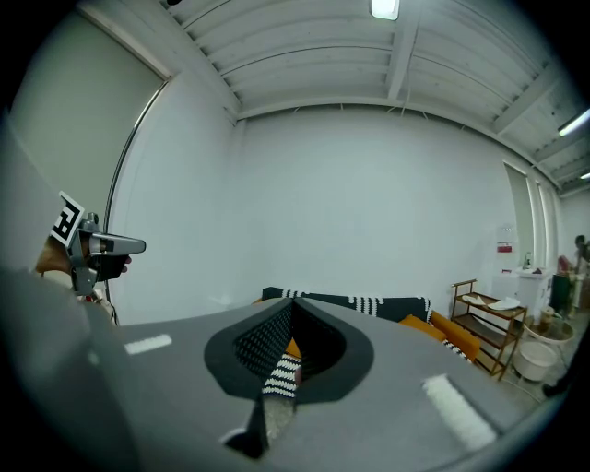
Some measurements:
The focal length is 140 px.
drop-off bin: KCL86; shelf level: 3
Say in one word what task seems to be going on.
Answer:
Tidying
quick q: the sofa @ (369, 303) under 0.5 metres from the cam?
Answer:
nope
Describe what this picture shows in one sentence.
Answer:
A fisheye view from a gripper shows a white-walled room with a dark and orange sofa, a wooden cart on the right, and another handheld gripper with a black-and-white marker on the left.
i need the depth for point (321, 270)
Tell me briefly.
Answer:
It's 1.22 metres away.
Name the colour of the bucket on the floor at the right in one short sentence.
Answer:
The bucket is white.
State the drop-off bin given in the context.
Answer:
Bin KCL86
I need to know if point (195, 132) is closer than 2.6 metres to the camera.
Answer:
yep
